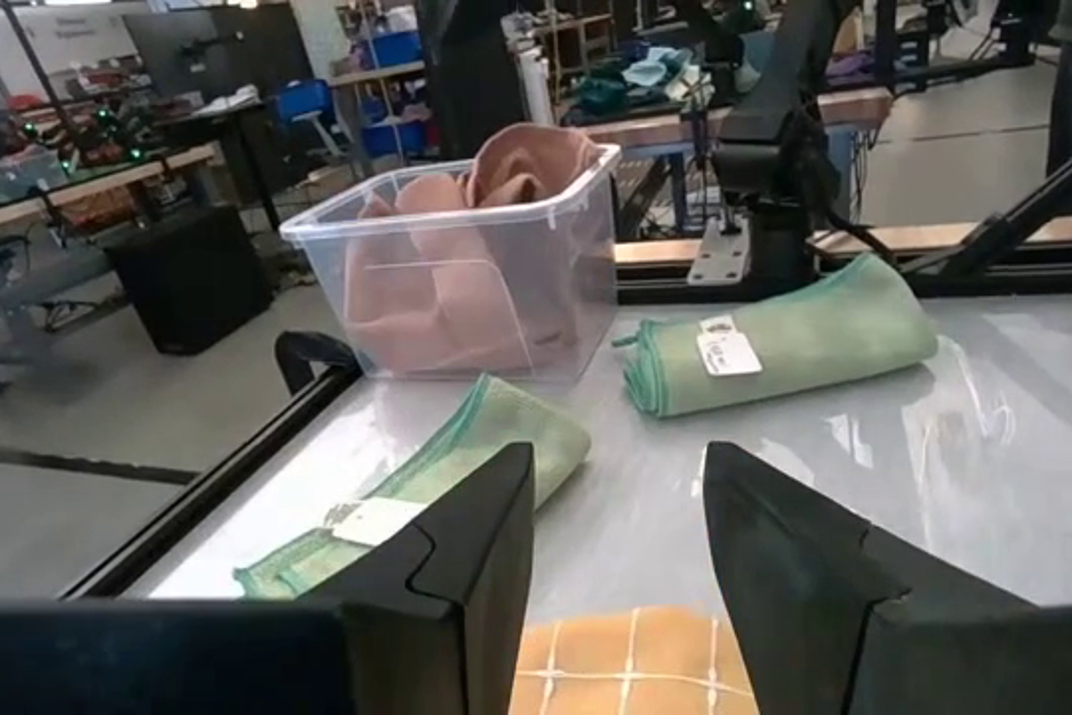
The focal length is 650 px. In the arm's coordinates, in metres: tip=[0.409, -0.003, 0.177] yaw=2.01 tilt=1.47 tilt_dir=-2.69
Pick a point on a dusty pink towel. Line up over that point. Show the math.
Dusty pink towel: pixel (459, 259)
Spot straight below the gripper: below the image
Error right in the image ≈ -0.104 m
Error up in the image ≈ 0.379 m
Image right, in the arm's axes = (cos(yaw), sin(yaw)) = (cos(2.01), sin(2.01)) = (-0.425, 0.905)
Image up, in the arm's axes = (-sin(yaw), cos(yaw)) = (-0.905, -0.425)
Move = error right × image right + error up × image up = -0.104 × (-0.425, 0.905) + 0.379 × (-0.905, -0.425) = (-0.299, -0.255) m
New position = tip + move = (0.409, -0.003) + (-0.299, -0.255) = (0.110, -0.258) m
Distance to move = √((-0.299)² + (-0.255)²) = 0.393 m
Lined up before the move (within 0.02 m)? 0.393 ≥ 0.02, so no
